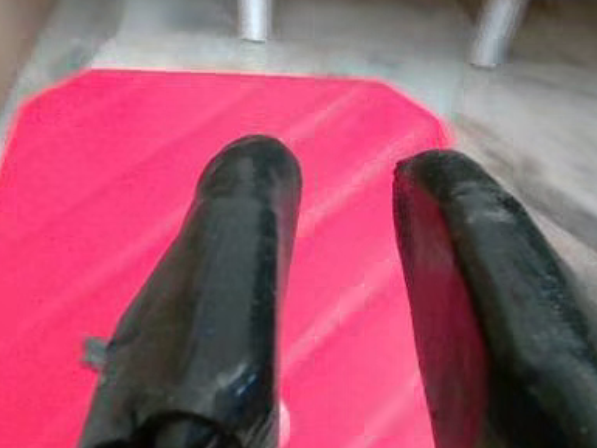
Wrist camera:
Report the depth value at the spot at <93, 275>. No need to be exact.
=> The image puts the spot at <93, 275> at a depth of 30 cm.
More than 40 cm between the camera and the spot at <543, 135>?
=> yes
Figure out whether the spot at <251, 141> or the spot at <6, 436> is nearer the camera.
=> In this photo, of the spot at <6, 436> and the spot at <251, 141>, the one closer to the camera is the spot at <251, 141>.
